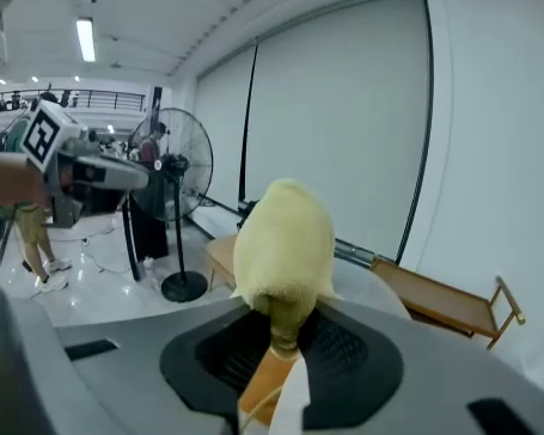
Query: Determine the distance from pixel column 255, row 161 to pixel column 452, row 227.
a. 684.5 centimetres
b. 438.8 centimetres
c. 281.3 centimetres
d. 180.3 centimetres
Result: d. 180.3 centimetres
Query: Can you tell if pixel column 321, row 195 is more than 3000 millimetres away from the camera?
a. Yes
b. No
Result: b. No
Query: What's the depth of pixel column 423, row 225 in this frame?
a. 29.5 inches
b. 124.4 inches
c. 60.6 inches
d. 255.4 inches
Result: a. 29.5 inches
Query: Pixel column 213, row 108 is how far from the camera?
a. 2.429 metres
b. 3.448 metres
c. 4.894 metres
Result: a. 2.429 metres
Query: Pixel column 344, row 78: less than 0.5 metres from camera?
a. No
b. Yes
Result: a. No
